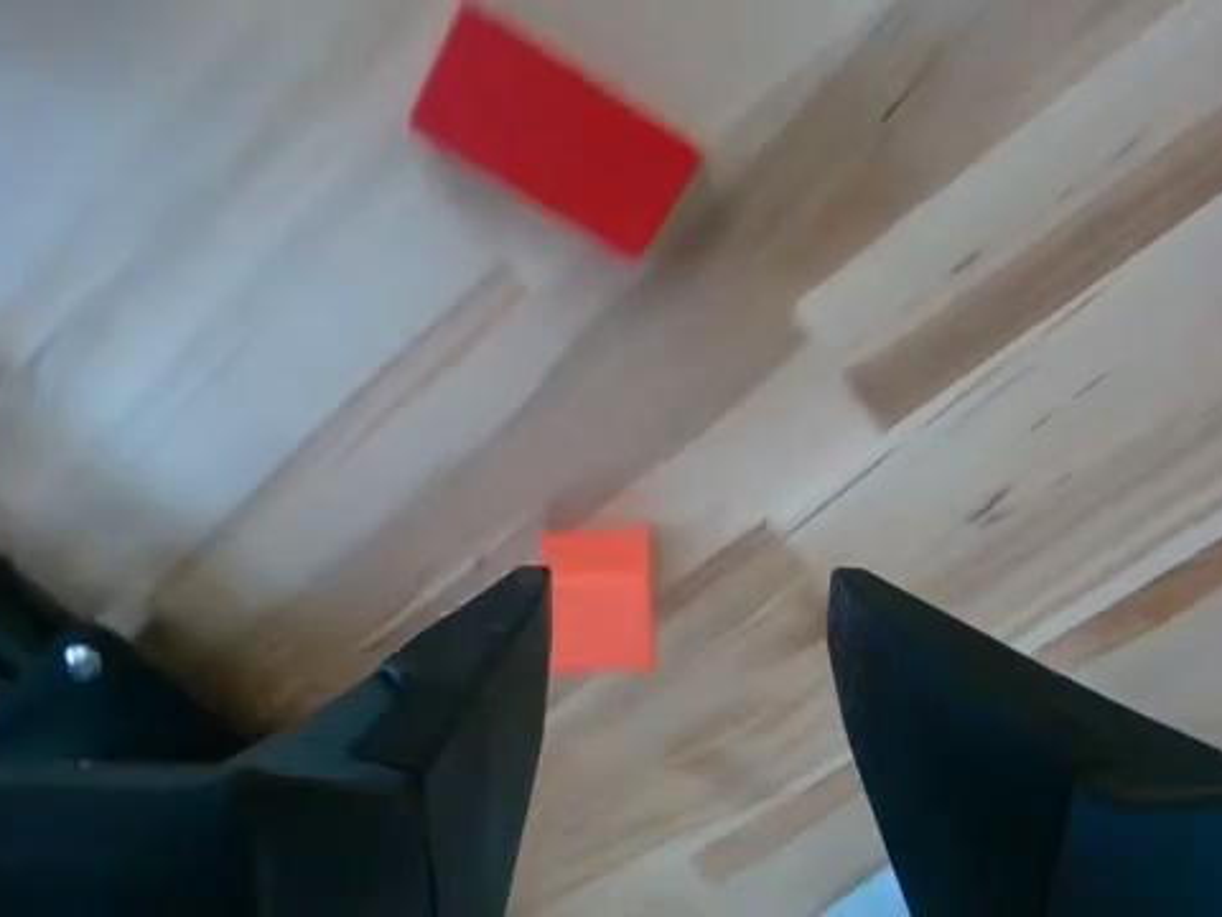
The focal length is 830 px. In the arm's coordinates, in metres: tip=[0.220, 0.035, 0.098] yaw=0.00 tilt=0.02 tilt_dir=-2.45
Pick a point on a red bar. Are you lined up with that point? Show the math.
Red bar: at (556, 128)
Going straight down, the gripper lands at: (676, 375)
Error right in the image ≈ -0.028 m
Error up in the image ≈ 0.062 m
Image right, in the arm's axes = (cos(yaw), sin(yaw)) = (cos(0.00), sin(0.00)) = (1.000, 0.000)
Image up, in the arm's axes = (-sin(yaw), cos(yaw)) = (0.000, 1.000)
Move = error right × image right + error up × image up = -0.028 × (1.000, 0.000) + 0.062 × (0.000, 1.000) = (-0.028, 0.062) m
Target = tip + move = (0.220, 0.035) + (-0.028, 0.062) = (0.192, 0.097) m
Distance to move = √((-0.028)² + 0.062²) = 0.068 m
Lined up (within 0.02 m)? 0.068 ≥ 0.02, so no
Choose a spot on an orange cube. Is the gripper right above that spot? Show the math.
Orange cube: at (599, 599)
Going straight down, the gripper lands at: (676, 375)
Error right in the image ≈ -0.020 m
Error up in the image ≈ -0.052 m
Image right, in the arm's axes = (cos(yaw), sin(yaw)) = (cos(0.00), sin(0.00)) = (1.000, 0.000)
Image up, in the arm's axes = (-sin(yaw), cos(yaw)) = (0.000, 1.000)
Move = error right × image right + error up × image up = -0.020 × (1.000, 0.000) + (-0.052) × (0.000, 1.000) = (-0.020, -0.052) m
Target = tip + move = (0.220, 0.035) + (-0.020, -0.052) = (0.200, -0.017) m
Distance to move = √((-0.020)² + (-0.052)²) = 0.056 m
Lined up (within 0.02 m)? 0.056 ≥ 0.02, so no
